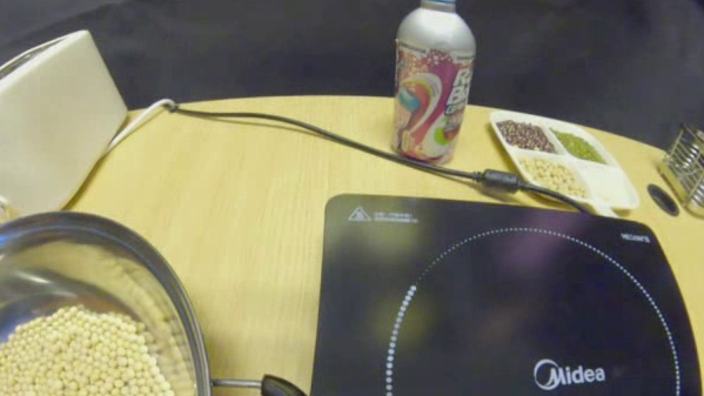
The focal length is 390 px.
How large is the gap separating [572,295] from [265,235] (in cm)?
23.2

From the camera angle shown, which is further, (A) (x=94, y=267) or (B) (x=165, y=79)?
(B) (x=165, y=79)

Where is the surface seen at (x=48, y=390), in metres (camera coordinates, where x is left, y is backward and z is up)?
(0.174, -0.142, -0.122)

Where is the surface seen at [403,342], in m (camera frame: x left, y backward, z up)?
(-0.030, -0.182, -0.081)

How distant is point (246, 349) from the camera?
214mm

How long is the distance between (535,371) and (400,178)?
0.234m

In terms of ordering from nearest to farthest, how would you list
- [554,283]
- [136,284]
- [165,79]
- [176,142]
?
[136,284], [554,283], [176,142], [165,79]

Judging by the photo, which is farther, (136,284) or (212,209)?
(212,209)

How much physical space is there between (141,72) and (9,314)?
0.479 metres

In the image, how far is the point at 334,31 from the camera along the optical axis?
502 mm

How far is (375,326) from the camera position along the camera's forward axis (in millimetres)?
190

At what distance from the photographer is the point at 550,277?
0.701 ft

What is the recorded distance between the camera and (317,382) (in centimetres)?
16.5

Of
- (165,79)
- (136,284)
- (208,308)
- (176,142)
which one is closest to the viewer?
(136,284)

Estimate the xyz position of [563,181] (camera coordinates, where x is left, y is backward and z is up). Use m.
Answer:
(-0.223, -0.351, 0.034)

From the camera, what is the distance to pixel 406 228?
24.7cm

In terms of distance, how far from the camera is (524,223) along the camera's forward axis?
251mm

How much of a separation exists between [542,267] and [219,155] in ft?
1.069

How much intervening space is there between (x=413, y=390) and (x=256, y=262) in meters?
0.160

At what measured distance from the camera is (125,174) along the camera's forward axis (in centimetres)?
36.8

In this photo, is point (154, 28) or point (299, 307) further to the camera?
point (154, 28)

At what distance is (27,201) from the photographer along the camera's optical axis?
10.91 inches

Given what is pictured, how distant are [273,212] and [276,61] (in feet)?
1.084
